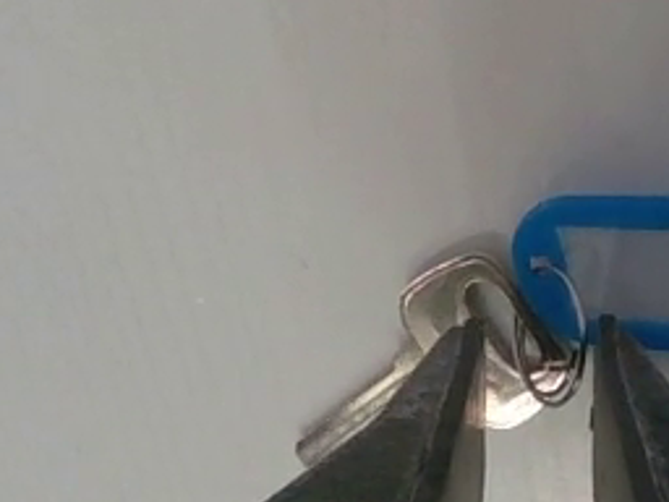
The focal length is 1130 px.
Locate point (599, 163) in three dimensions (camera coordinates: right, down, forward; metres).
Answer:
(0.035, -0.012, 0.145)

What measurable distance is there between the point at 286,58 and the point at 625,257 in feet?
0.192

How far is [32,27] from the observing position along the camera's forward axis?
7.78 inches

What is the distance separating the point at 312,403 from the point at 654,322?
0.062m

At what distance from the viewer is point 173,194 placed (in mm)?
189

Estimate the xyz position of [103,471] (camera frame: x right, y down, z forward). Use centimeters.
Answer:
(-4.1, 4.0, 21.7)

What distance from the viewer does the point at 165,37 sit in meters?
0.182

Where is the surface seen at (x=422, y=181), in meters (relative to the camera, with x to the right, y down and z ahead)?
(0.013, -0.010, 0.162)

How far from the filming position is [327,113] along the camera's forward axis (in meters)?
0.168

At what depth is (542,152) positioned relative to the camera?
14.9 centimetres

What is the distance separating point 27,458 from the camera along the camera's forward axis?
0.229 meters

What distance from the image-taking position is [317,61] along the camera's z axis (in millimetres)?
167

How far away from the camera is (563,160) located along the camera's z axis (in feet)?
0.485

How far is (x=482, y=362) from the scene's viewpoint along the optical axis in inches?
5.79
